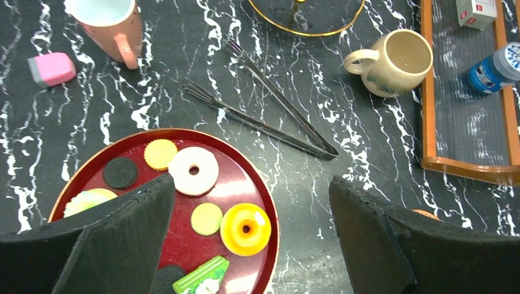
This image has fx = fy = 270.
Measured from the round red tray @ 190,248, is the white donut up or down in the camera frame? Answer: up
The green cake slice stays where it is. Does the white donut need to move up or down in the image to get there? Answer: down
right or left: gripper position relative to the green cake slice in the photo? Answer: right
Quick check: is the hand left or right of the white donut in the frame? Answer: right
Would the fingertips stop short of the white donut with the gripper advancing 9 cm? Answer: yes
